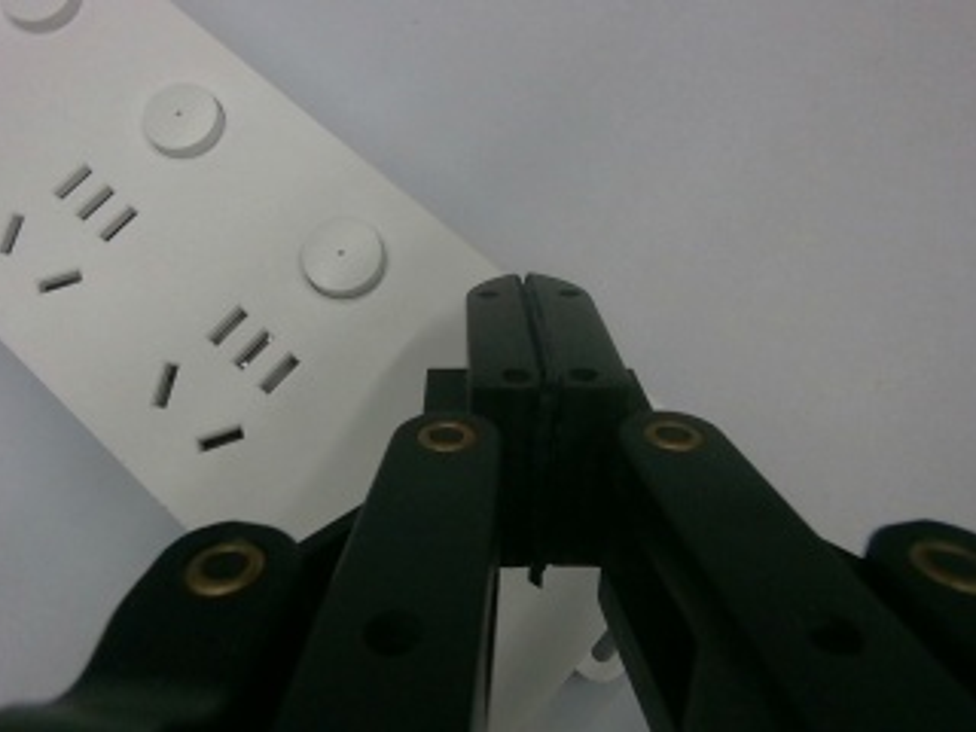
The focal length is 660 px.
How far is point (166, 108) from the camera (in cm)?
12.4
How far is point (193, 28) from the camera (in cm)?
13.0
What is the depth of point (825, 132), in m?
0.157
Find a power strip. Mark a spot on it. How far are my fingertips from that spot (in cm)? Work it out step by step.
Where the fingertips would meet: pixel (535, 378), depth ≈ 11.2 cm
Power strip: pixel (211, 279), depth ≈ 11.7 cm
Ahead = object depth - fingertip depth = 11.7 - 11.2 = 0.5 cm
Right of the fingertips ≈ -5.7 cm
Down from the fingertips ≈ -1.7 cm
Distance = sqrt(ahead^2 + right^2 + down^2) = sqrt(0.5^2 + (-5.7)^2 + (-1.7)^2) = 6.0 cm
